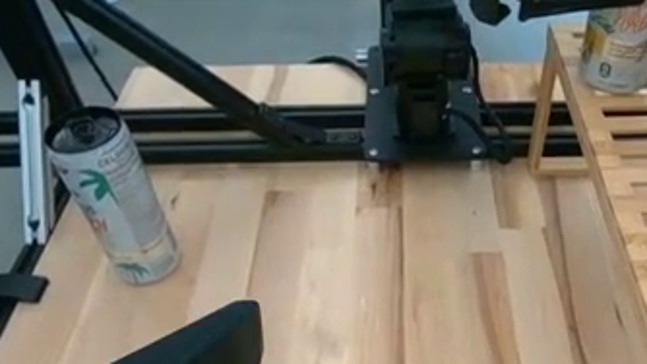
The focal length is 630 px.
> Which one's nearer, the surface at column 543, row 256 or the surface at column 66, row 78?
The surface at column 543, row 256.
> Estimate how far from the lens the surface at column 584, row 88 is. (in centimeters)
45.6 cm.
> Compute the depth of the surface at column 51, row 275 in camera coordinates. (in centimeters)
60.6 cm.
> Report the depth value at the surface at column 202, row 144. (in centimeters)
70.1 cm.
> Say the depth of the surface at column 380, row 347. (in centimeters)
50.7 cm.
> What depth does the camera see the surface at column 494, row 361 at (centimeters)?
48.4 cm.
